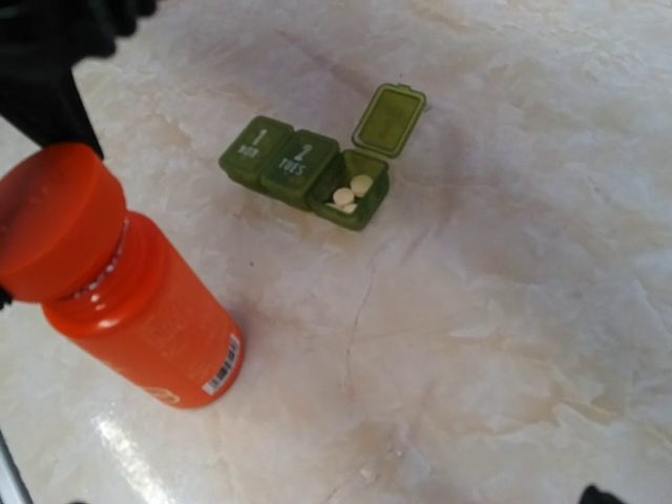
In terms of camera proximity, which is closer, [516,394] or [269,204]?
[516,394]

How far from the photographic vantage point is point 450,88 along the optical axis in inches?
12.44

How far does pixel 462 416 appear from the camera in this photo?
21.5cm

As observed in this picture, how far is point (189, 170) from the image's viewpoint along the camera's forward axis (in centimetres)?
32.1

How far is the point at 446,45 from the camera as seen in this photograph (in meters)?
0.338

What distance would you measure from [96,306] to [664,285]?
9.41 inches

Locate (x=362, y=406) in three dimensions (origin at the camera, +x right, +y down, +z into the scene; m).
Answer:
(0.014, 0.067, 0.226)

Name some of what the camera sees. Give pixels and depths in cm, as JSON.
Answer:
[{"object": "red bottle", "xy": [126, 299], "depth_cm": 16.9}, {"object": "dark green containers", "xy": [305, 173], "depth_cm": 26.9}]

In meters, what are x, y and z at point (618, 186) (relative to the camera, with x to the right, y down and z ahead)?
(0.150, -0.034, 0.257)

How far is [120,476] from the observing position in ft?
0.746

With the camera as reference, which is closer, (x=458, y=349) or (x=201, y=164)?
(x=458, y=349)

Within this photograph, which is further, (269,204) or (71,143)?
(269,204)

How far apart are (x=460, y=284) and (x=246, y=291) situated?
0.105 metres

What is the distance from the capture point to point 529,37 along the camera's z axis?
32.9cm

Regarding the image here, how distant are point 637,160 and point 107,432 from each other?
1.007 ft

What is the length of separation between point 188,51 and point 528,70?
0.819ft

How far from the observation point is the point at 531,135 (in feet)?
0.936

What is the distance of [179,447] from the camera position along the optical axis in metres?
0.230
